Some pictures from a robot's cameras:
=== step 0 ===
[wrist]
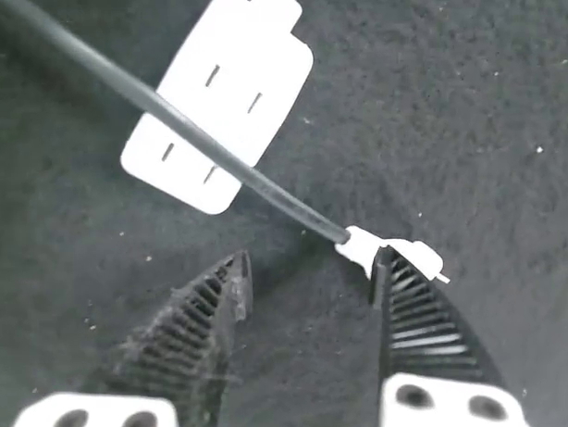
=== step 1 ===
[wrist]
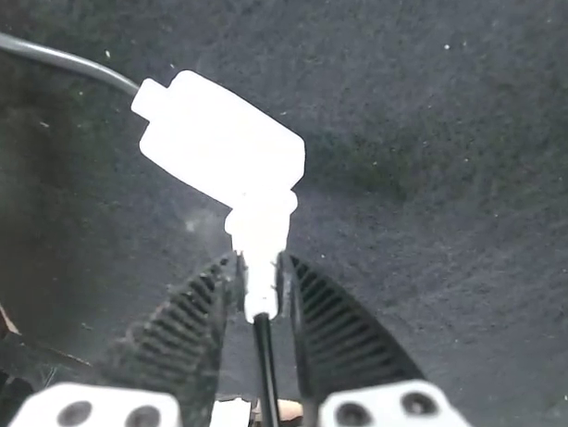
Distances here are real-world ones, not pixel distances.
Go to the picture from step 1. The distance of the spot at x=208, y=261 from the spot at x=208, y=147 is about 68 mm.
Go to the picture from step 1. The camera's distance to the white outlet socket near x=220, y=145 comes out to 133 mm.
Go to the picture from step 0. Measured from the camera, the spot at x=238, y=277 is 115 mm away.
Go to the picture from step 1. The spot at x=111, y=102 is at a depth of 141 mm.
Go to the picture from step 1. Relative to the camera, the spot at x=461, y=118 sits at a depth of 135 mm.
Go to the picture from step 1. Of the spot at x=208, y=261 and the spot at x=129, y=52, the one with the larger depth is the spot at x=208, y=261.
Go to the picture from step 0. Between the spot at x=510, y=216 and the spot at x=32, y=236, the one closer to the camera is the spot at x=32, y=236.
